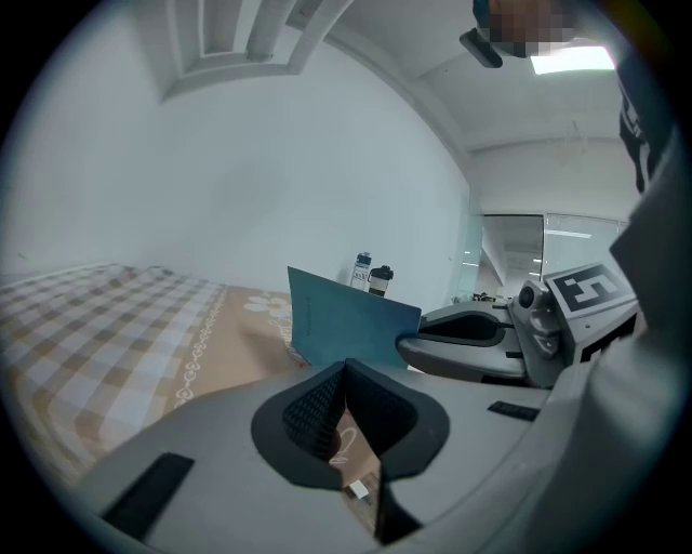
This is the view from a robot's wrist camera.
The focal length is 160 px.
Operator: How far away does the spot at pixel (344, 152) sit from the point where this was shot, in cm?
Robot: ~72 centimeters
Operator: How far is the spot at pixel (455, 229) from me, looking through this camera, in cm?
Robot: ~152 centimeters
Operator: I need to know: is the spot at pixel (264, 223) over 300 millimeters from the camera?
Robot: Yes
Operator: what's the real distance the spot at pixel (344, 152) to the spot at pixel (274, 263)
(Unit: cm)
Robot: ~66 centimeters
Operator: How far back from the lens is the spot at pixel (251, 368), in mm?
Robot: ~196 millimeters
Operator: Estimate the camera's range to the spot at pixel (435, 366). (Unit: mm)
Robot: ~106 millimeters
